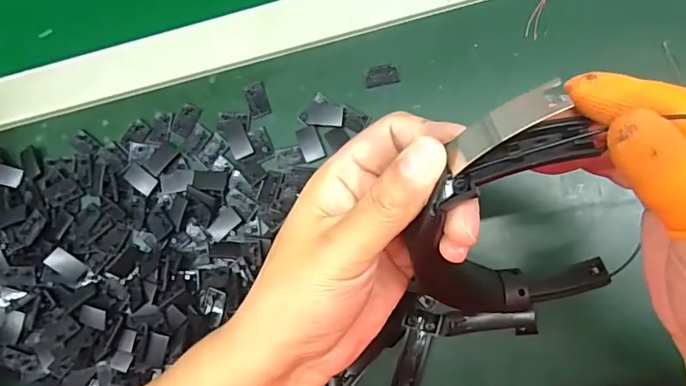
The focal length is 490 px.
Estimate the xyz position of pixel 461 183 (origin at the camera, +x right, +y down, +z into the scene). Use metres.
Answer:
(0.044, -0.003, 0.178)

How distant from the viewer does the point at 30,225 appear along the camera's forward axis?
1.262 feet

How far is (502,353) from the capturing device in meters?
0.33

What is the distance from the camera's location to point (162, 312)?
36.3 centimetres

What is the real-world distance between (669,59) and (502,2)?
4.78 inches

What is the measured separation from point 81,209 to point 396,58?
0.879 ft

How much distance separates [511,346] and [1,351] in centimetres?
38.1

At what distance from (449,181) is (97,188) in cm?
31.3

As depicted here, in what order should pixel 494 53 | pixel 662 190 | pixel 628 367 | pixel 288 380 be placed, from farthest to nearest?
pixel 494 53
pixel 628 367
pixel 288 380
pixel 662 190

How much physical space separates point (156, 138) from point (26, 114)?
0.12m

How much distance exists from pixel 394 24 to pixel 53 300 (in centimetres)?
32.8

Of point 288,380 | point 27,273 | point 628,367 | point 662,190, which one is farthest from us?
point 27,273

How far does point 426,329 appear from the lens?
12.84 inches

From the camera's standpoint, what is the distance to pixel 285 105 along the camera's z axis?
0.38m

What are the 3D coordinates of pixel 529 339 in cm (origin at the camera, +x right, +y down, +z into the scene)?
(13.0, 10.2, 32.7)

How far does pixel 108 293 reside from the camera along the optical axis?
375mm

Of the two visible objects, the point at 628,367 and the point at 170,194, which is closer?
the point at 628,367

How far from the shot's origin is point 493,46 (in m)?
0.35

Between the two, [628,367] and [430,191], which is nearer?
[430,191]

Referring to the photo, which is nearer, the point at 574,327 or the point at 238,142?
the point at 574,327

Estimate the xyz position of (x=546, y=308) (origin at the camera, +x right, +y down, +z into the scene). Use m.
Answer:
(0.144, 0.081, 0.329)

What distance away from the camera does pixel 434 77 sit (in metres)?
0.36

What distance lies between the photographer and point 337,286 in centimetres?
18.5
